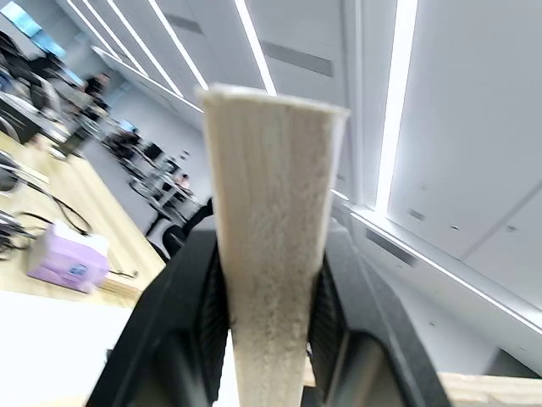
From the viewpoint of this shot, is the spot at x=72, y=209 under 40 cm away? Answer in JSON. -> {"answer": false}
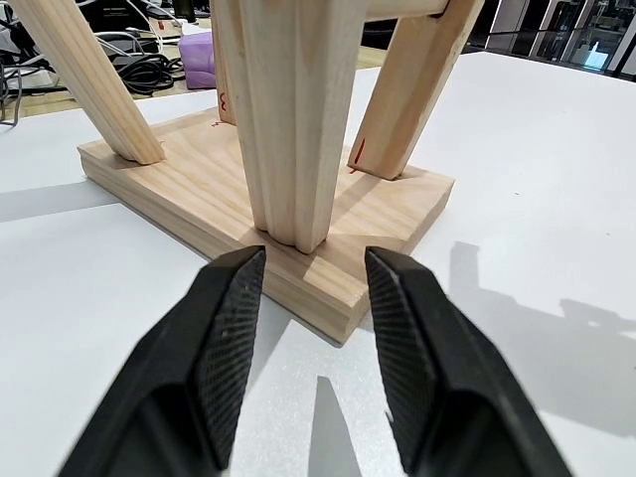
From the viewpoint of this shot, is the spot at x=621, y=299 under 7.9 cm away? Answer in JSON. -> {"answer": false}
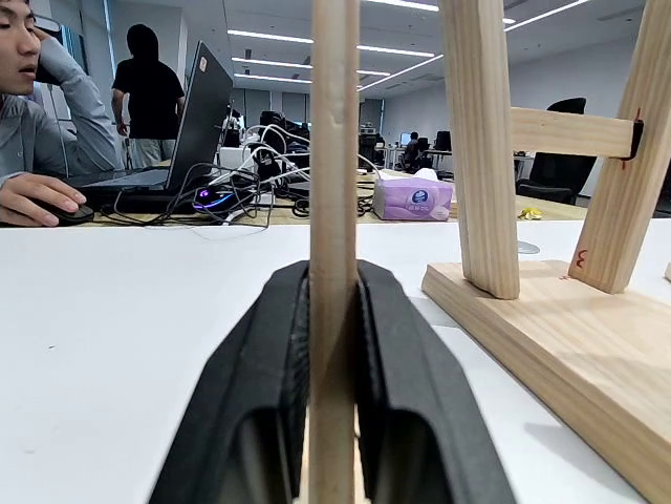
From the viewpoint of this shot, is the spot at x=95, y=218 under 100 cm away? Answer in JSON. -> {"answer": true}
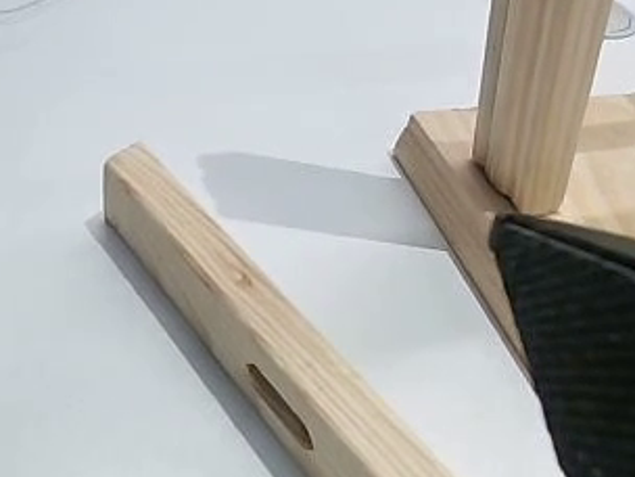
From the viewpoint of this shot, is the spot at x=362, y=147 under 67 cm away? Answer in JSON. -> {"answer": true}
